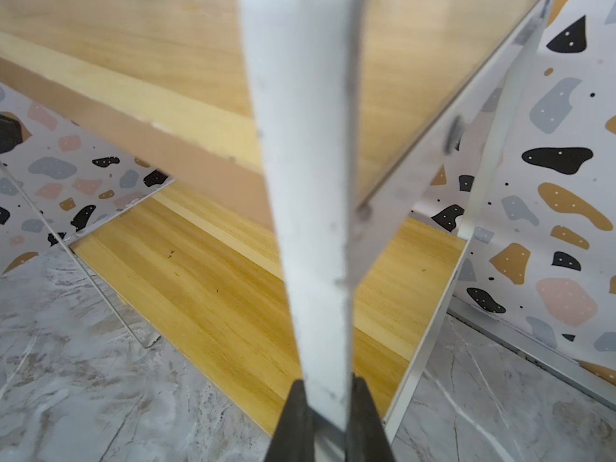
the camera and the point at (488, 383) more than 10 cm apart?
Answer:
Yes.
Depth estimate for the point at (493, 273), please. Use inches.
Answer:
~14.6 in.
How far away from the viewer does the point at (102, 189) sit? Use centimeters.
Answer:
~62.7 cm.
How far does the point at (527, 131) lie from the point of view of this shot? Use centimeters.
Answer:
~26.8 cm.
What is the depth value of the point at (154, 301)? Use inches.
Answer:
~9.5 in.
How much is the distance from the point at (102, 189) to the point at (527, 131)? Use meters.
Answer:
~0.691 m.
